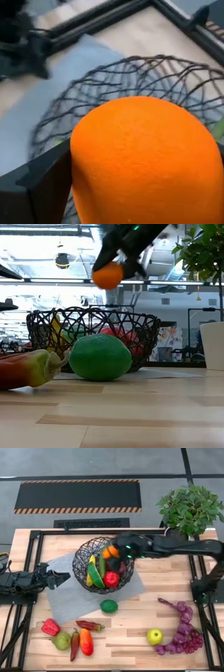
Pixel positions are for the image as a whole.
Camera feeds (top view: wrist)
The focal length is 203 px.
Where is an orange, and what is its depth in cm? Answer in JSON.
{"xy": [145, 162], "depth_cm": 7.3}
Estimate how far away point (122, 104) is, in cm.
9.1
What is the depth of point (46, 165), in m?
0.074
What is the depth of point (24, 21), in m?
0.317
